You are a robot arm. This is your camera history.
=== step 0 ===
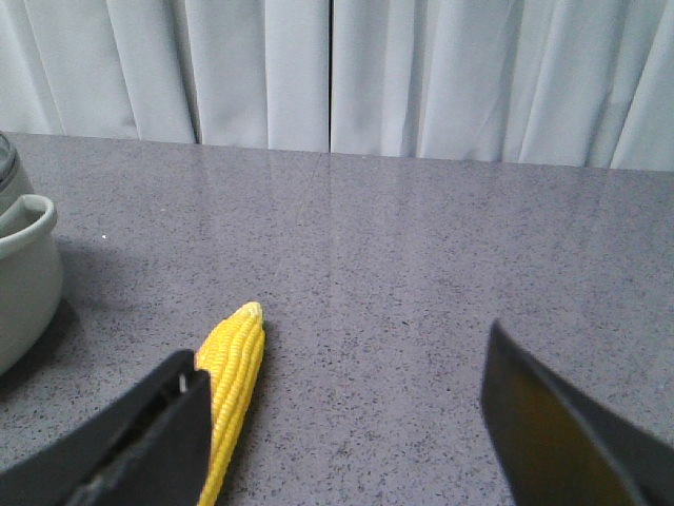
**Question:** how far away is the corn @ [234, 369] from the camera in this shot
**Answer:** around 13.2 inches

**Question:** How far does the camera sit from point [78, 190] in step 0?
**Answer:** around 24.9 inches

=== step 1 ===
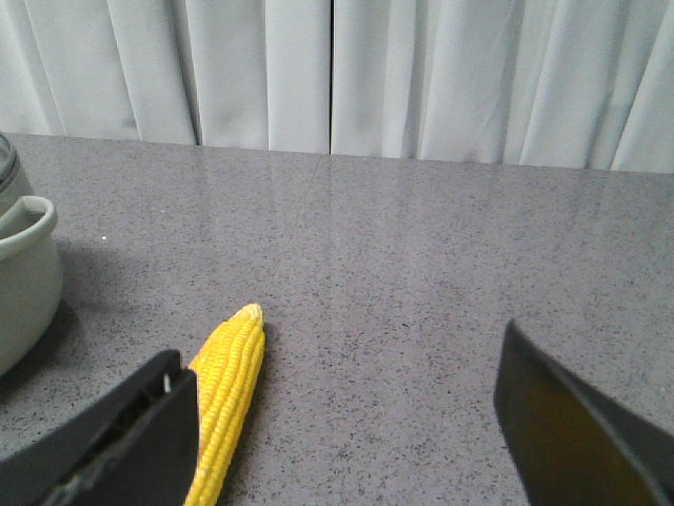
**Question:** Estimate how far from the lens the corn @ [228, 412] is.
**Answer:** around 12.2 inches

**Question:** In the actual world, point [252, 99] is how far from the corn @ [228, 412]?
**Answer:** around 20.0 inches

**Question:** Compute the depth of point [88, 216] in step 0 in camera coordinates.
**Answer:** around 22.9 inches

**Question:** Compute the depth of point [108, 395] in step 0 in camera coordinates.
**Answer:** around 14.5 inches

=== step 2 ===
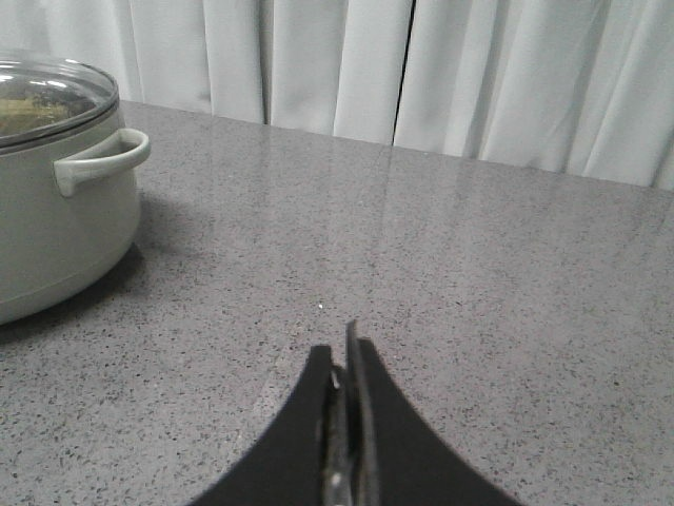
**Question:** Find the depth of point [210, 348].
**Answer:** around 14.6 inches

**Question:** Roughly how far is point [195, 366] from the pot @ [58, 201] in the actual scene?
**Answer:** around 5.5 inches

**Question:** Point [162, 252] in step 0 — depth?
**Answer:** around 20.6 inches

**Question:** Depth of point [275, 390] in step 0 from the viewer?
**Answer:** around 14.8 inches

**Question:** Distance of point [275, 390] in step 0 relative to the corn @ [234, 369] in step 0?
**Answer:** around 2.0 inches

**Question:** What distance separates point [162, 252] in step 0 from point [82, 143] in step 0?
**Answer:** around 13.2 inches

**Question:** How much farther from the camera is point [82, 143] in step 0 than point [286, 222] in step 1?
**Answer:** 6.9 inches

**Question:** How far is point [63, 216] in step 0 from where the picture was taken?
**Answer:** around 22.9 inches

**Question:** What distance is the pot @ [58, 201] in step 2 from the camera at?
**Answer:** around 13.5 inches

